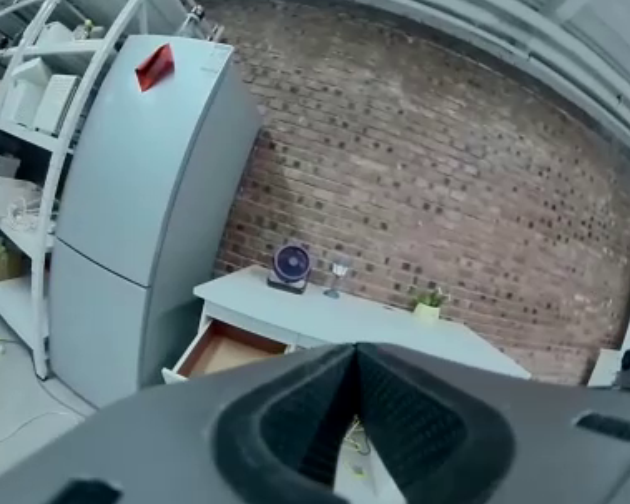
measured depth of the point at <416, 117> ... 121 cm
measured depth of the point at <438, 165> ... 123 cm
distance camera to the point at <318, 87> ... 124 cm
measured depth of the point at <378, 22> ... 117 cm
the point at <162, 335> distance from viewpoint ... 95 cm
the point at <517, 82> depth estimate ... 113 cm
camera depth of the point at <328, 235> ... 131 cm
